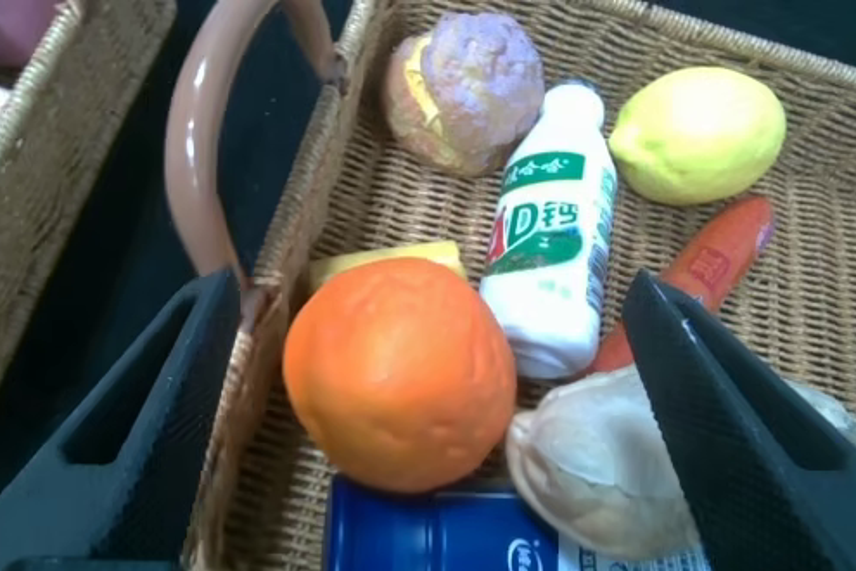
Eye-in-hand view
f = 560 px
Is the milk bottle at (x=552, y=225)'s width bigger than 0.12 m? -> No
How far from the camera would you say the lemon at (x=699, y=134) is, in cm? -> 25.6
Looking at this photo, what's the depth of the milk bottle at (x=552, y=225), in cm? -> 23.0
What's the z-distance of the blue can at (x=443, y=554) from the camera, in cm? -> 17.2
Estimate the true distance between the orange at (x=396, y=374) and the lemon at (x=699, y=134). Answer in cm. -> 19.9
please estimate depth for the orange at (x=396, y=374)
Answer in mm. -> 157
